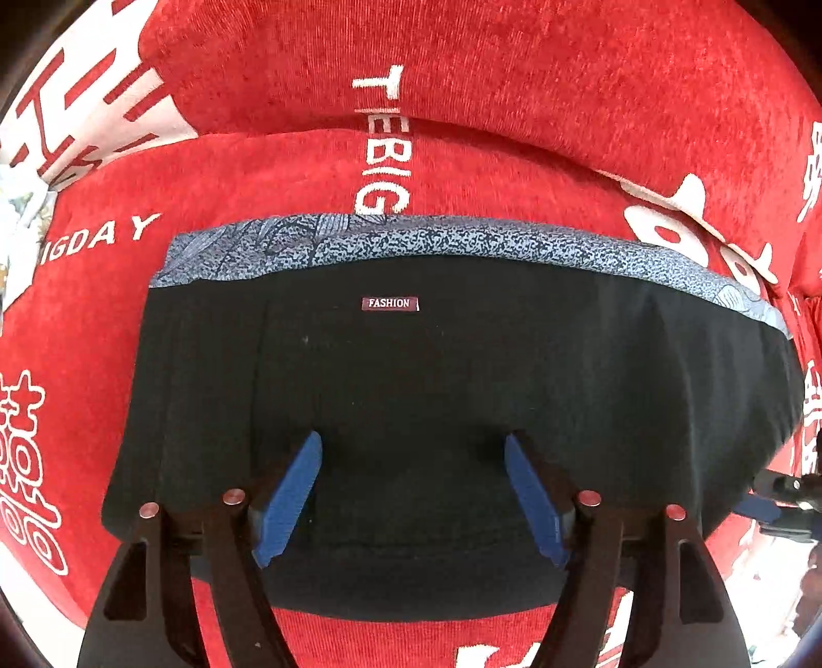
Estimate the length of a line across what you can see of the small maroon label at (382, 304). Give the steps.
Real size: about 2.9 cm
Edges: (361, 304), (418, 304)
Apparent size = 418 - 361 = 57 px
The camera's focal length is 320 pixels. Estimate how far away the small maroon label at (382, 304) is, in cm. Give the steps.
Distance from the camera = focal length * real size / apparent size = 320 * 2.9 / 57 = 16.3 cm
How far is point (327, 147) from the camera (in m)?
0.22
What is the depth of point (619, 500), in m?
0.13
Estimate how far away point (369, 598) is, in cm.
11.1
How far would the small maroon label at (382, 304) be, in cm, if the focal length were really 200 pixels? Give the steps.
Distance from the camera = focal length * real size / apparent size = 200 * 2.9 / 57 = 10.2 cm
